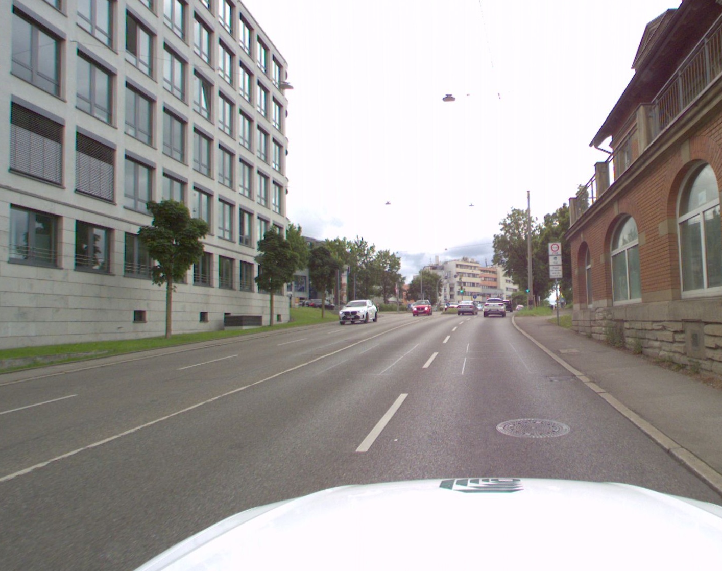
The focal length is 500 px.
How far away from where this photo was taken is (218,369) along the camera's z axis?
1254 cm

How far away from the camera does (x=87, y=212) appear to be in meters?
23.4

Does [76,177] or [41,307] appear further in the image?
[76,177]

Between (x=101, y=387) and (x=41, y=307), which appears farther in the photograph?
(x=41, y=307)

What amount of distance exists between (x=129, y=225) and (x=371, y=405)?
21.7 meters

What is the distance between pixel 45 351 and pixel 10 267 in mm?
3541

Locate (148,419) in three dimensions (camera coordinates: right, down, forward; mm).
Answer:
(-2660, 1757, 7368)

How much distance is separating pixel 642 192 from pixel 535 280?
43.5 meters

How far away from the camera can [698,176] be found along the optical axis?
823 cm

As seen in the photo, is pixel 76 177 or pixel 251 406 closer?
pixel 251 406

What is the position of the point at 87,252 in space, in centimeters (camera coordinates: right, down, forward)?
(-1074, -133, 2364)

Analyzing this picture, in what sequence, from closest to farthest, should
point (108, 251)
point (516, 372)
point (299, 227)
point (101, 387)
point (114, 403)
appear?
point (114, 403) < point (516, 372) < point (101, 387) < point (108, 251) < point (299, 227)

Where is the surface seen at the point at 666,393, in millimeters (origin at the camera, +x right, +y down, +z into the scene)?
(4430, 1556, 6371)

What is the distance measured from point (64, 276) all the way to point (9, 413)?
14.9m

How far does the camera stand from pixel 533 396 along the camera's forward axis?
706 cm

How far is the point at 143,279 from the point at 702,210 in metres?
24.7

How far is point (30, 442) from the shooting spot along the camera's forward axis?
664 cm

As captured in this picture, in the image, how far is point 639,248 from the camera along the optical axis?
410 inches

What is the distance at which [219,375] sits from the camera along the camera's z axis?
11.7m

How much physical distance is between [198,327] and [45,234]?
26.8ft

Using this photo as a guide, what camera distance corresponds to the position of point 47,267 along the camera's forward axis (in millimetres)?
21565

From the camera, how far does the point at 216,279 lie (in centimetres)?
3289

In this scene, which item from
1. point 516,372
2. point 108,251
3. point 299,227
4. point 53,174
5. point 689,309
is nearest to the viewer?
point 689,309
